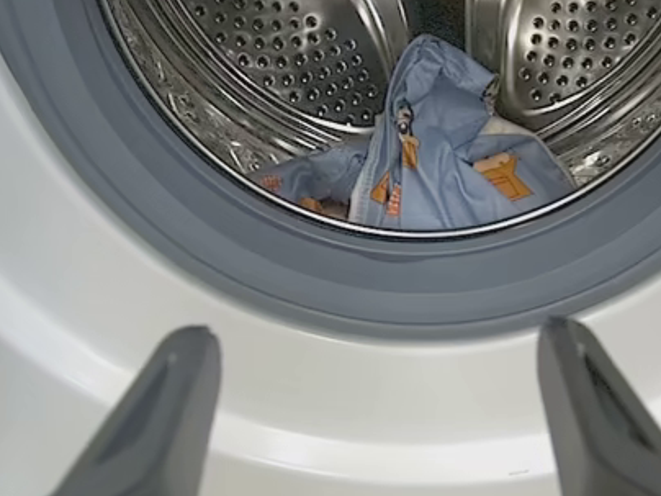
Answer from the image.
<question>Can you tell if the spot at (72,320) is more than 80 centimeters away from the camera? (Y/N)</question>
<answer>N</answer>
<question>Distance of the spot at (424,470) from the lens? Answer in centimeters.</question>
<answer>Roughly 39.3 centimeters from the viewpoint.</answer>
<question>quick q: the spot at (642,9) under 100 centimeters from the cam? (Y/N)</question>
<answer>Y</answer>
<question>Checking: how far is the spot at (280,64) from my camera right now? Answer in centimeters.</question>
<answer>60.3 centimeters or so.</answer>
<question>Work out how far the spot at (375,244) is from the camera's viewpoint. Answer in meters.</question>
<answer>0.391 meters or so.</answer>
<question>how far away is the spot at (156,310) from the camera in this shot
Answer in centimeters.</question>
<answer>Close to 36.6 centimeters.</answer>
